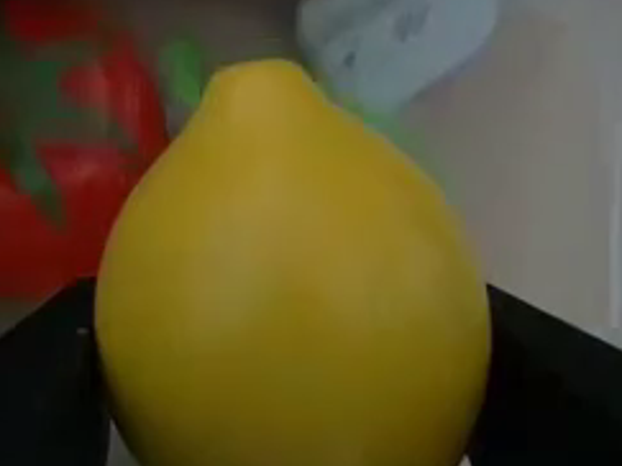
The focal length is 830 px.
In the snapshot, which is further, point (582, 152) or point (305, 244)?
point (582, 152)

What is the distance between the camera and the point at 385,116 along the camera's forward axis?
21.4 centimetres

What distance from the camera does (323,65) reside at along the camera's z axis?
8.13 inches

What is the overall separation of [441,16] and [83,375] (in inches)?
6.27

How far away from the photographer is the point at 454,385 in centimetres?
8.7

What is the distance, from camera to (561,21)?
24.4 cm

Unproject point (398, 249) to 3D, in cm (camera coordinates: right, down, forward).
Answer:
(0.8, 0.2, 8.4)

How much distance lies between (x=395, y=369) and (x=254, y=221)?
0.019 meters

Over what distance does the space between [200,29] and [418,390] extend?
137 millimetres

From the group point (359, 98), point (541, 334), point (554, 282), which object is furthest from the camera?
point (554, 282)

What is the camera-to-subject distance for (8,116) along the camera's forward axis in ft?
0.429

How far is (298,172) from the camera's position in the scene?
0.275ft

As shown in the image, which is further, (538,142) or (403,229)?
(538,142)

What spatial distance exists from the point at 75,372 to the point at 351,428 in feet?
0.089

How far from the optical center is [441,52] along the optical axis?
216mm

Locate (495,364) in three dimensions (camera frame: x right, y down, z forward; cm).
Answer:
(1.9, 1.4, 9.3)

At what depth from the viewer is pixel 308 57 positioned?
0.681 ft

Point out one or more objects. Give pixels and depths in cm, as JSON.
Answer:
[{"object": "yellow lemon", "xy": [290, 329], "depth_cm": 7.9}, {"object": "red tomato", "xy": [8, 162], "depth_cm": 13.2}]
